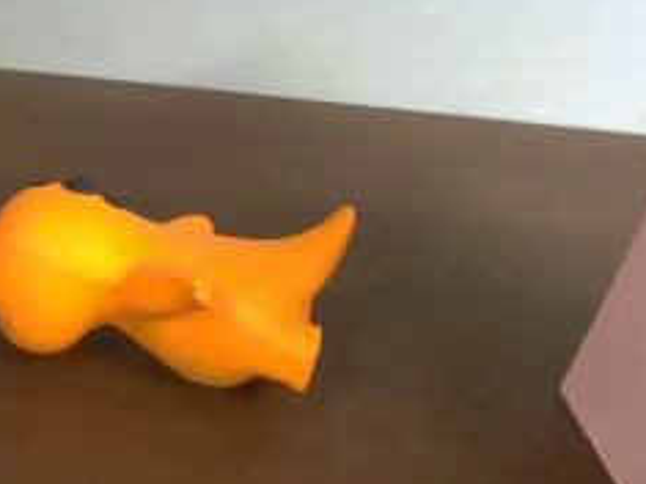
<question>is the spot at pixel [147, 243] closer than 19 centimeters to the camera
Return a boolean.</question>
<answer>false</answer>
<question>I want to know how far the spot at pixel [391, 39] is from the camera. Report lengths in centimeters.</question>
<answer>~63 centimeters</answer>
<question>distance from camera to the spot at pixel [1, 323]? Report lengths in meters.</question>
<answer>~0.33 meters</answer>
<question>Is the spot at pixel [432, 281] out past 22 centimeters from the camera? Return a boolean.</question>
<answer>true</answer>
